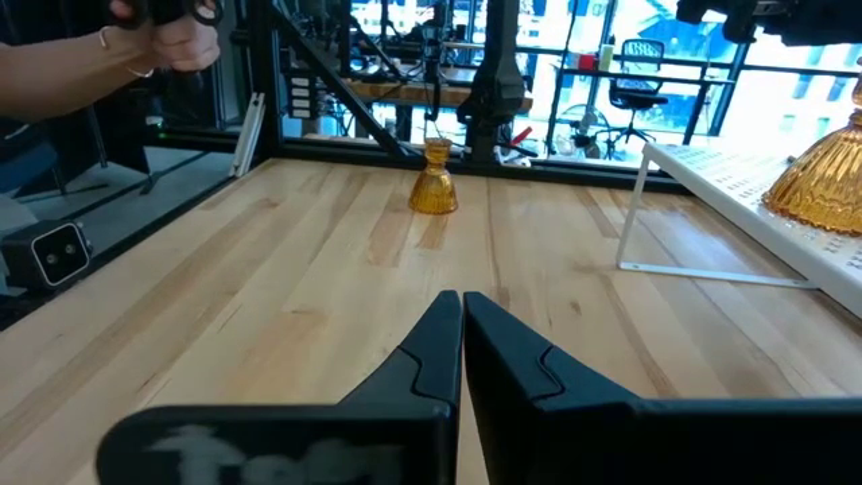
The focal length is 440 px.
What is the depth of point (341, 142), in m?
0.789
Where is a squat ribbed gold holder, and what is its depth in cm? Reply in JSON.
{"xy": [433, 197], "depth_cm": 58.3}
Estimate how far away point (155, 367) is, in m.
0.305
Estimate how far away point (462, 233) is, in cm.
53.2
